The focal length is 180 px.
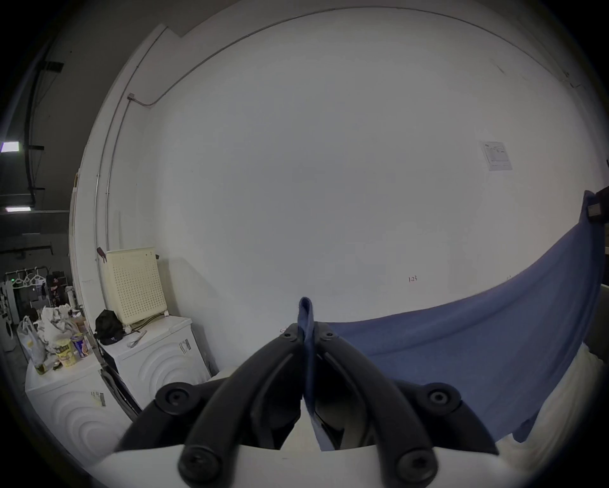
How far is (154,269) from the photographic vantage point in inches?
36.55

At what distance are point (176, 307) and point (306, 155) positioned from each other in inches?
54.45

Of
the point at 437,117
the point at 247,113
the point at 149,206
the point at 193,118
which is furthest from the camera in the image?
the point at 149,206

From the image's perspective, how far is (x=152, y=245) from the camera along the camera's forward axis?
116.3cm

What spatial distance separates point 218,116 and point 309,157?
0.752m

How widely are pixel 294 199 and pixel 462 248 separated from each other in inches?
31.82

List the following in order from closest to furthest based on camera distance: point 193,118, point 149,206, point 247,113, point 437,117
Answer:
point 437,117 < point 247,113 < point 193,118 < point 149,206

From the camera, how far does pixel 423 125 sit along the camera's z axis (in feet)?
2.005

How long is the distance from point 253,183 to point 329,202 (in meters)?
0.397

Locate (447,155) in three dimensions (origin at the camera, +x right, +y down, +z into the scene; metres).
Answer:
(0.655, -0.408, 0.594)

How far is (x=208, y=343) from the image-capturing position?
1034 mm

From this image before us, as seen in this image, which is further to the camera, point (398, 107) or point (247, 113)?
point (247, 113)

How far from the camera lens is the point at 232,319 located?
94.8cm

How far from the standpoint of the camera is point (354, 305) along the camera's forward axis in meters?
0.756

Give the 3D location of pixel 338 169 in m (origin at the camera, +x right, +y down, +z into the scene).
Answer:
(0.147, -0.331, 0.744)

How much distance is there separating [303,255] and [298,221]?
0.153m

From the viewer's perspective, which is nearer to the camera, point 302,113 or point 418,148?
point 418,148

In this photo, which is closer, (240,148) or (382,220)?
(382,220)

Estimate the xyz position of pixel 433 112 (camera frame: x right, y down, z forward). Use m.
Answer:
(0.633, -0.652, 0.583)

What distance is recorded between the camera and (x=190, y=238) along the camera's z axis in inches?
39.76

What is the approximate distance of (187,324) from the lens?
0.880m

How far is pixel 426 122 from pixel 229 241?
118.0 cm

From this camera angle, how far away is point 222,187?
91.4 cm
